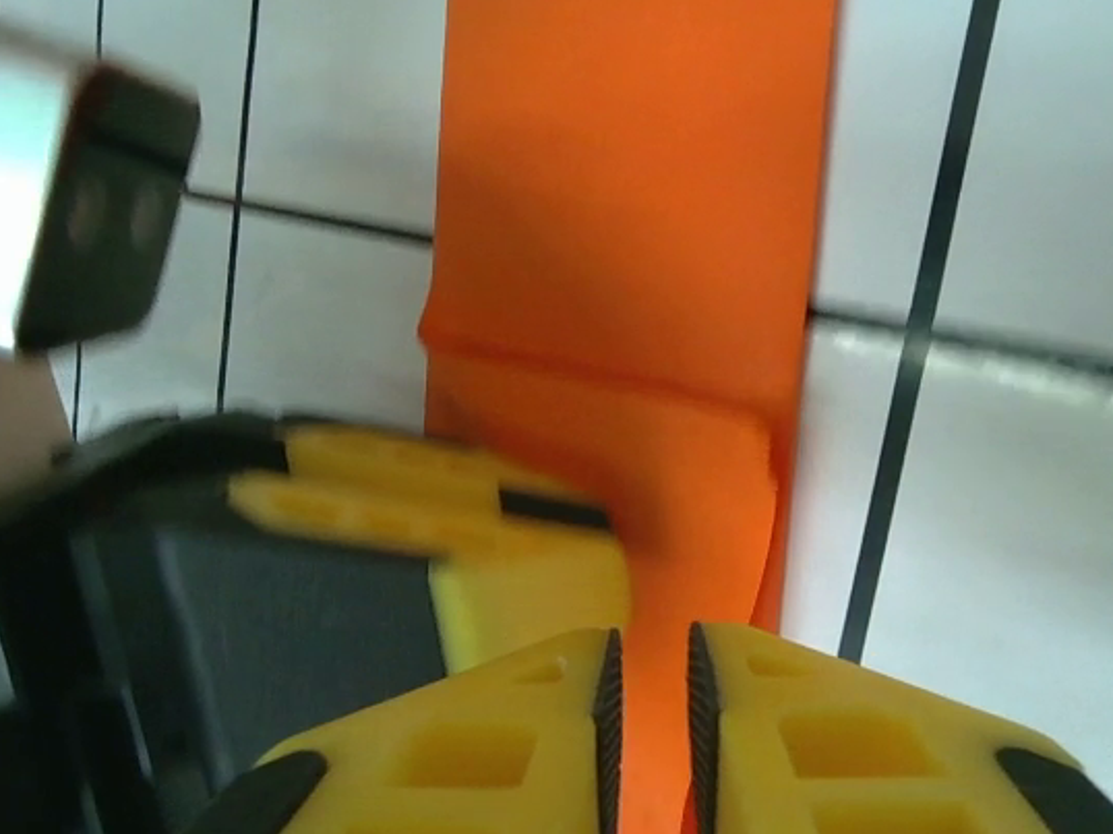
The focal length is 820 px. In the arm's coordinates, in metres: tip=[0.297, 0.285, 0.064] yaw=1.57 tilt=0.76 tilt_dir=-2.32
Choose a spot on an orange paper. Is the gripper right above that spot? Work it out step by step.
Orange paper: pixel (642, 21)
Going straight down, the gripper lands at: (836, 576)
Offset right in the picture ~ -0.034 m
Offset up in the picture ~ 0.102 m
Picture right, in the arm's axes = (cos(yaw), sin(yaw)) = (cos(1.57), sin(1.57)) = (0.001, 1.000)
Picture up, in the arm's axes = (-sin(yaw), cos(yaw)) = (-1.000, 0.001)
Move = offset right * picture right + offset up * picture up = -0.034 * (0.001, 1.000) + 0.102 * (-1.000, 0.001) = (-0.102, -0.034) m
Target = tip + move = (0.297, 0.285) + (-0.102, -0.034) = (0.195, 0.251) m
Length of the move = sqrt((-0.102)**2 + (-0.034)**2) = 0.108 m
Lined up (within 0.02 m)? 0.108 >= 0.02, so no
